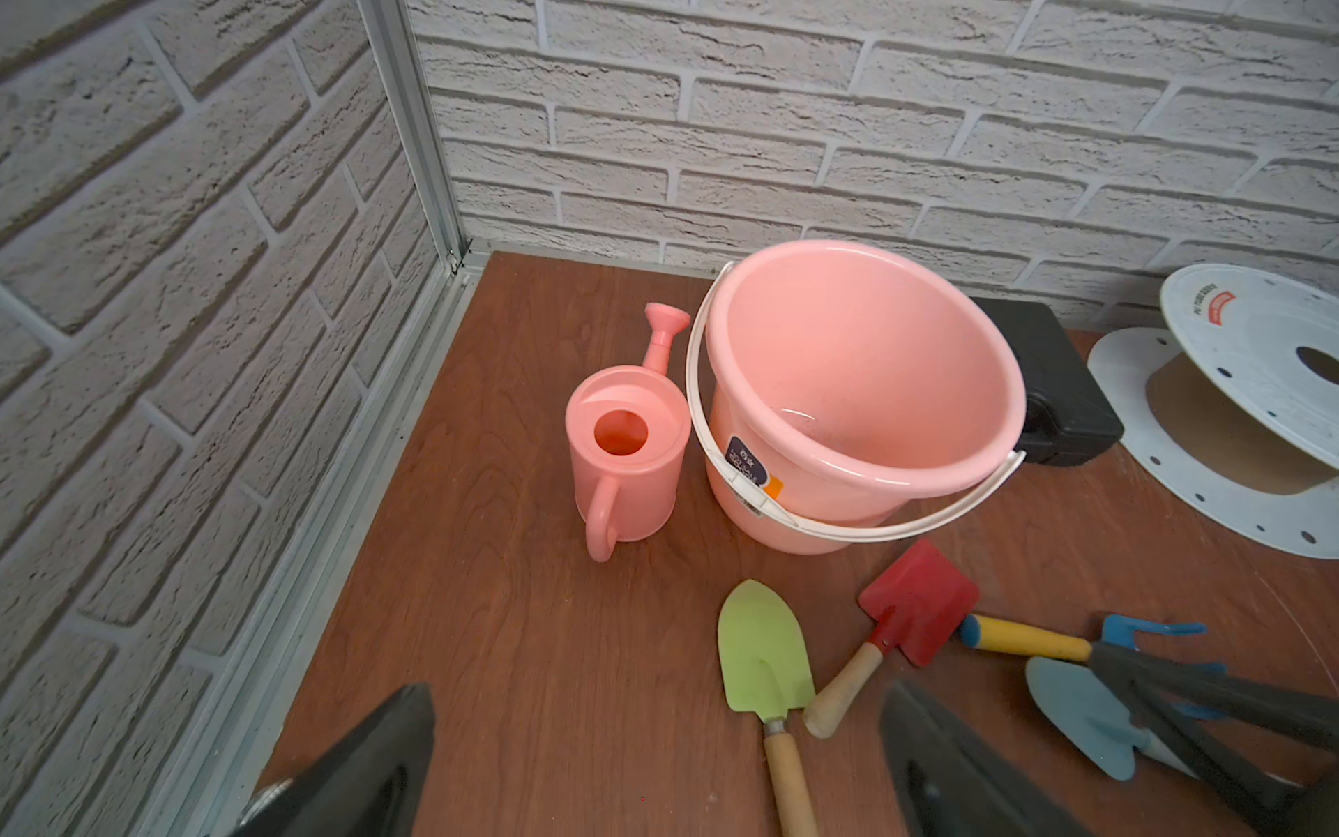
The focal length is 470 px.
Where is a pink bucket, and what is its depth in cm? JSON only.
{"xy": [867, 405], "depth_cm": 44.2}
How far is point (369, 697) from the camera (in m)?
0.345
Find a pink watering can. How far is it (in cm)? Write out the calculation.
Position in the image: (630, 423)
Opposite edges: (567, 432), (690, 432)
Size in the image = 690 - 567 = 123 px
Actual size: about 9.2 cm
Distance from the camera = focal length * actual size / size in the image = 470 * 9.2 / 123 = 35.2 cm
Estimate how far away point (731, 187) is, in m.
0.581
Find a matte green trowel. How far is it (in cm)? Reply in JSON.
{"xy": [760, 640], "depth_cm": 38.9}
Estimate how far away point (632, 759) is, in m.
0.344
